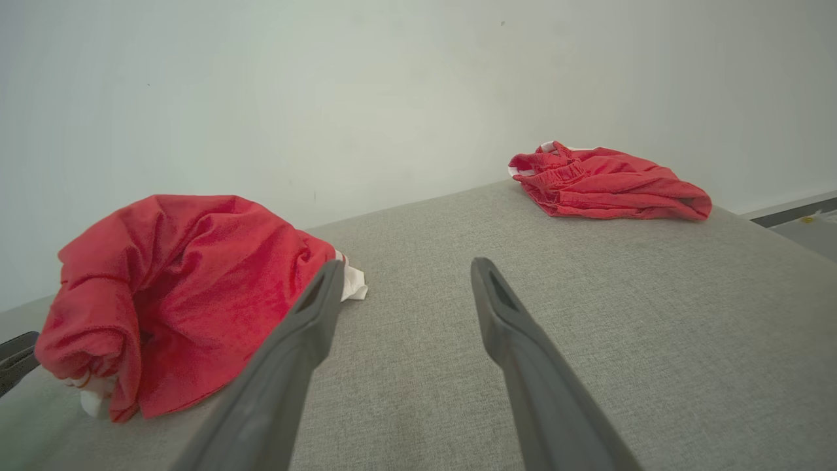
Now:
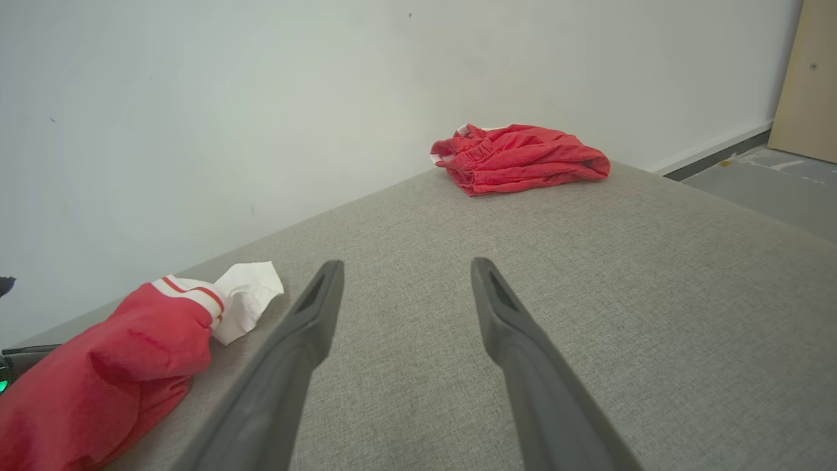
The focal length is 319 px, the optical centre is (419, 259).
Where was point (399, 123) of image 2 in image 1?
[473, 130]
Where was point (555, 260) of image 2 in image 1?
[652, 300]
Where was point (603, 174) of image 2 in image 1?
[703, 215]
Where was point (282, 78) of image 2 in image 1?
[367, 71]
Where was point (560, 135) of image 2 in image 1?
[652, 165]
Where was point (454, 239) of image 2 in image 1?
[536, 259]
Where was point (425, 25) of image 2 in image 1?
[517, 35]
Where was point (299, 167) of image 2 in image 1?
[367, 161]
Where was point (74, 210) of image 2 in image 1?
[152, 171]
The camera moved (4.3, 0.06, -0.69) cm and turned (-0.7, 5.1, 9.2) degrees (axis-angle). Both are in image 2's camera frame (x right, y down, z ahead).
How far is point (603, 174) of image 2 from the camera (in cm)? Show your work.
Match in image 1: (703, 215)
Lens distortion: too large to triangulate
Depth ≈ 31.6 cm
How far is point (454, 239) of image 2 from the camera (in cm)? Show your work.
Match in image 1: (536, 259)
Lens distortion: small
Without the rotation = (536, 259) rotated by (0.7, -5.1, -9.2) degrees = (503, 239)
Disparity in x = 503 - 454 = 49 px
Pixels from centre = 503 - 419 = 84 px
Depth = (focal length · move right - pixels from centre · move ahead) / disparity = (319 · 4.3 - 84 · (-0.69)) / 49 = (1371.7 - (-57.96)) / 49 = 1429.66 / 49 = 29.2 cm
